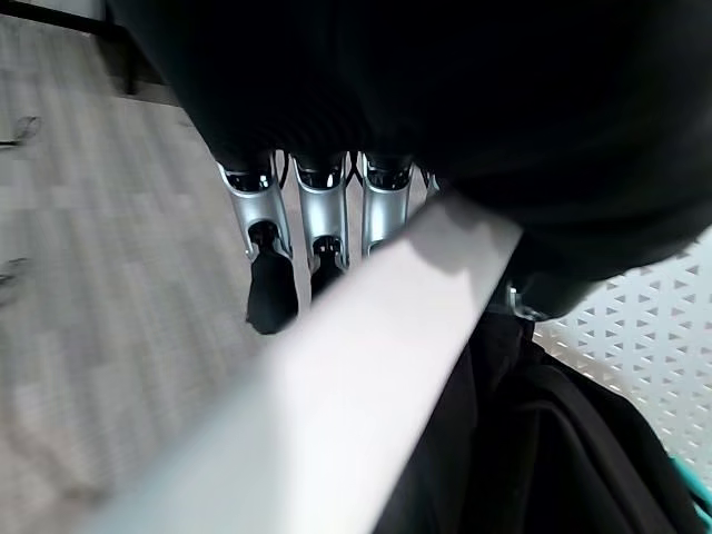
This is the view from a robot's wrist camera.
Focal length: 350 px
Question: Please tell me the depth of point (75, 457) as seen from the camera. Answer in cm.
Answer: 55.3cm

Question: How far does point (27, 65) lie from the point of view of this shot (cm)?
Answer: 97.0cm

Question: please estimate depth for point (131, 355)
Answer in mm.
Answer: 678mm

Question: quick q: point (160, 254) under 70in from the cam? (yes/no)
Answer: yes

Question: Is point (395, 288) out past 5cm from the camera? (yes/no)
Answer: yes

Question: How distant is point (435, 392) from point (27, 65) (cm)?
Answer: 148.2cm

